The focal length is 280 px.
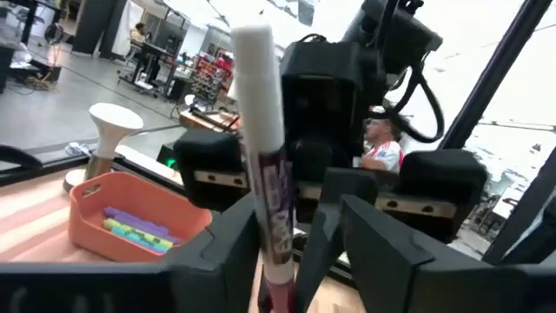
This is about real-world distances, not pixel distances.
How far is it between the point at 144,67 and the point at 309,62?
224.17 inches

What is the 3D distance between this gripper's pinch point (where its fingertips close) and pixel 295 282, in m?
0.043

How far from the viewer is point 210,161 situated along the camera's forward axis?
0.637 ft

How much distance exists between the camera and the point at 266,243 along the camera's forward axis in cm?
9.0

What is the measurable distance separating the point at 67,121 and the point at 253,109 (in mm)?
3907

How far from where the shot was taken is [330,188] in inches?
6.21

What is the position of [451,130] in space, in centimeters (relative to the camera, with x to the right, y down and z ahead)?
(37.0, -6.1, 60.2)

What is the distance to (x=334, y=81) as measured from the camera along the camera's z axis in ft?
0.514

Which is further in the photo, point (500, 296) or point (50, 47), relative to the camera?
point (50, 47)

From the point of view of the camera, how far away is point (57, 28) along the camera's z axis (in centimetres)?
417.3

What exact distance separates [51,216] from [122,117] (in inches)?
8.13

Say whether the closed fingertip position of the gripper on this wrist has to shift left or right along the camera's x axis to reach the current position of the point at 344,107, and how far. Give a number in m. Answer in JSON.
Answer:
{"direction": "right", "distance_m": 0.029}

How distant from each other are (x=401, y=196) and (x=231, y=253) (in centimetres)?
14.2

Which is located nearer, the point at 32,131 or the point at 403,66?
the point at 403,66

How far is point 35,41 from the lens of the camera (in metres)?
3.971

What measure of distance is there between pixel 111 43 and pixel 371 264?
6.083 meters

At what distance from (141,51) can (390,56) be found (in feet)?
18.631

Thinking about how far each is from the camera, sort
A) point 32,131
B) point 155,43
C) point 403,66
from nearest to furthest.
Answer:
point 403,66 → point 32,131 → point 155,43

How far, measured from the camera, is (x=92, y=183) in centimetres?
46.6

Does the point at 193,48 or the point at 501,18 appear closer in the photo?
the point at 501,18

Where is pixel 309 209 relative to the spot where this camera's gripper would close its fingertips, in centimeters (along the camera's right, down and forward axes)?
(1.1, 1.6, 8.7)

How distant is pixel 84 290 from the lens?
35 millimetres

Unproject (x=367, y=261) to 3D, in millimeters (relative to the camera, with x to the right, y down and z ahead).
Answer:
(26, 30, 83)

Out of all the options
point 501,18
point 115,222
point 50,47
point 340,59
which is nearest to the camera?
point 340,59

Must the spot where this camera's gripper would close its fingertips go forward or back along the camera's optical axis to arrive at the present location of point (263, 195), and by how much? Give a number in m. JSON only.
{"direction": "back", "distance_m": 0.032}

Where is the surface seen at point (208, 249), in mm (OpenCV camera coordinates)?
(-16, 20, 63)

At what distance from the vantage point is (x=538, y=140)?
11.236 feet
